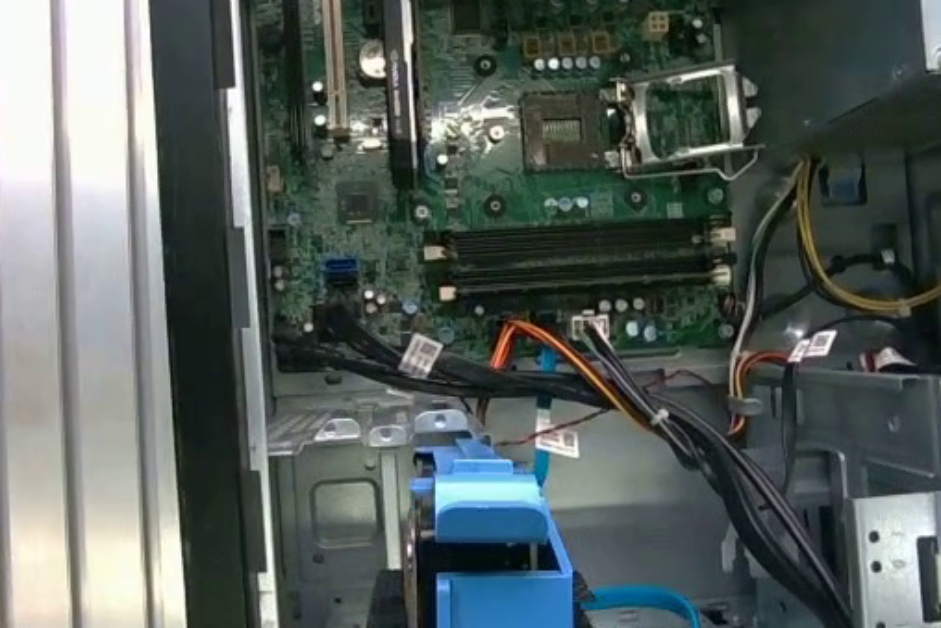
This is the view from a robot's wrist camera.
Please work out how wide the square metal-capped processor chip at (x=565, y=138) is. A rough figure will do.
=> 44mm
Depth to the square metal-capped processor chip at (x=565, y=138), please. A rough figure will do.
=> 393mm
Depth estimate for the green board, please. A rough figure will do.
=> 396mm
